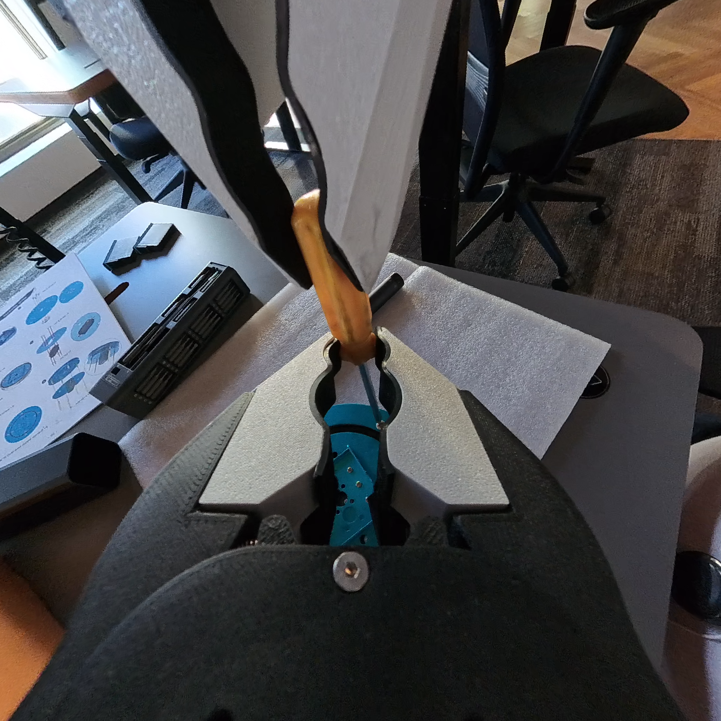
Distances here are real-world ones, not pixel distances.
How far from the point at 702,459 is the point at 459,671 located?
0.293 meters

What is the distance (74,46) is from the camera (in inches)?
48.73

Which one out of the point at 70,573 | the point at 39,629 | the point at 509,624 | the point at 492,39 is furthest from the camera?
the point at 492,39

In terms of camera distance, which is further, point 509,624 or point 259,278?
point 259,278

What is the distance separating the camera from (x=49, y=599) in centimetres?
22.2

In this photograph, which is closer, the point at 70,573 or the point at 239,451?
the point at 239,451

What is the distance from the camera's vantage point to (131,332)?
0.357m

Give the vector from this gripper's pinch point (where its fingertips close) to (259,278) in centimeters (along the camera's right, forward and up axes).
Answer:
(-11.8, 20.4, 8.3)

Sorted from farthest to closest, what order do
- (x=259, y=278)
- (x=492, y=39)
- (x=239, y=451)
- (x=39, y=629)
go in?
1. (x=492, y=39)
2. (x=259, y=278)
3. (x=39, y=629)
4. (x=239, y=451)

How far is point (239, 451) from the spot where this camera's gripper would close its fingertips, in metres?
0.090

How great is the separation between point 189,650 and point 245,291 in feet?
1.096

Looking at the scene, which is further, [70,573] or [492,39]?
[492,39]

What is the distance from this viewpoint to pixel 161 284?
39.4 cm

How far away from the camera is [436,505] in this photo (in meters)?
0.064

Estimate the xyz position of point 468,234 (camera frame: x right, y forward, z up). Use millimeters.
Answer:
(403, 1130, 469)

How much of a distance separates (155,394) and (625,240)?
1524 mm

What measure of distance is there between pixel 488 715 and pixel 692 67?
9.129ft

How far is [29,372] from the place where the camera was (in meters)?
0.353

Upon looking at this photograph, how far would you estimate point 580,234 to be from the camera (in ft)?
3.869

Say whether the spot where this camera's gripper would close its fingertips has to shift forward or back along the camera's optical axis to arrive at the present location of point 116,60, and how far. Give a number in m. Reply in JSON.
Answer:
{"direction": "back", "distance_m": 0.095}

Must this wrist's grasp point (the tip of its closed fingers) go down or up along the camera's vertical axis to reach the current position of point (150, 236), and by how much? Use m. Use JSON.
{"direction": "up", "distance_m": 0.167}

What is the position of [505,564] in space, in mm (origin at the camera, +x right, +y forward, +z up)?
(26, 54, -37)

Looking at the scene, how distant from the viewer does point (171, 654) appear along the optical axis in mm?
42

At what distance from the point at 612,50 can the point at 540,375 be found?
0.808 m

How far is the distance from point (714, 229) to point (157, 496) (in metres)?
1.710

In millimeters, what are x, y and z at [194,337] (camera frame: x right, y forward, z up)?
(-165, 302, 23)

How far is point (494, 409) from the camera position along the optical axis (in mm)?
218
